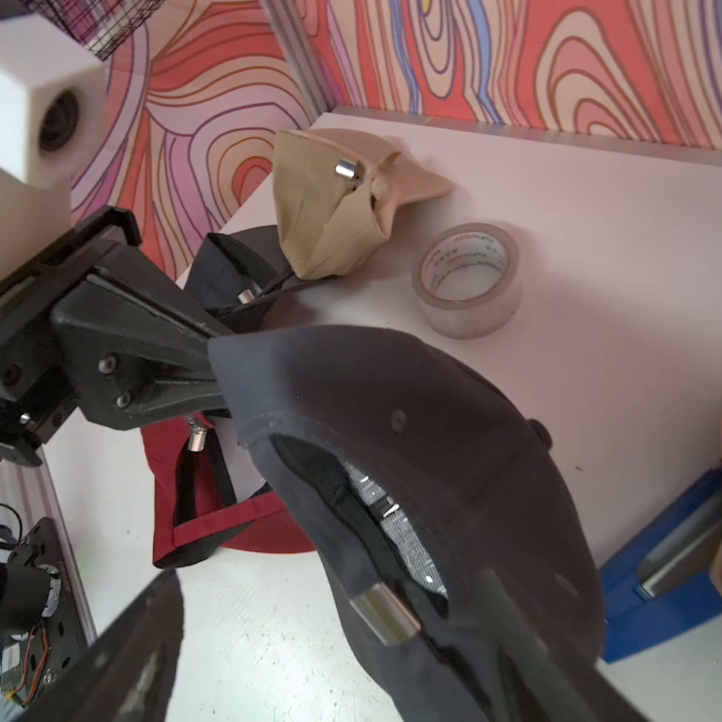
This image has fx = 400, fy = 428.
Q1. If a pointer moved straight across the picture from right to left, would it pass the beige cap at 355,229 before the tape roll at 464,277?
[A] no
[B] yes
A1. A

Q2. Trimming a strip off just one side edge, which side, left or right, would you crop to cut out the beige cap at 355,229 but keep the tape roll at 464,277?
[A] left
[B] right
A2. A

